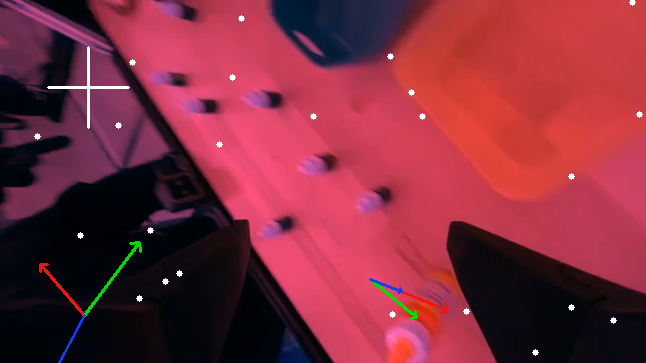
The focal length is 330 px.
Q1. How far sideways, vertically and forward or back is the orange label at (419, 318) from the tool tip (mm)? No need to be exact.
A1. 59 right, then 119 down, then 89 forward

